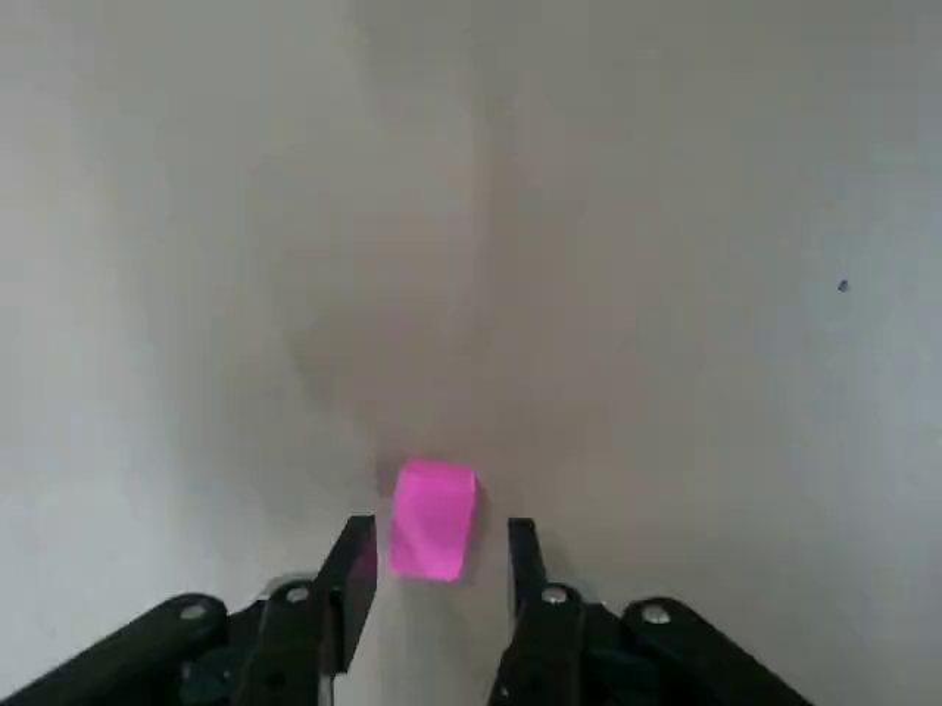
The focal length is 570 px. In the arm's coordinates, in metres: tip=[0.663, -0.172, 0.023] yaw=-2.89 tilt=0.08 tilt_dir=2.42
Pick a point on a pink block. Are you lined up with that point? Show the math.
Pink block: at (433, 500)
Going straight down, the gripper lands at: (444, 523)
Offset right in the picture ≈ -0.003 m
Offset up in the picture ≈ 0.007 m
Picture right, in the arm's axes = (cos(yaw), sin(yaw)) = (cos(-2.89), sin(-2.89)) = (-0.969, -0.249)
Picture up, in the arm's axes = (-sin(yaw), cos(yaw)) = (0.249, -0.969)
Move = offset right × picture right + offset up × picture up = -0.003 × (-0.969, -0.249) + 0.007 × (0.249, -0.969) = (0.005, -0.006) m
Goal = tip + move = (0.663, -0.172) + (0.005, -0.006) = (0.668, -0.178) m
Length of the move = √(0.005² + (-0.006)²) = 0.008 m
Lined up (within 0.02 m)? 0.008 < 0.02, so yes
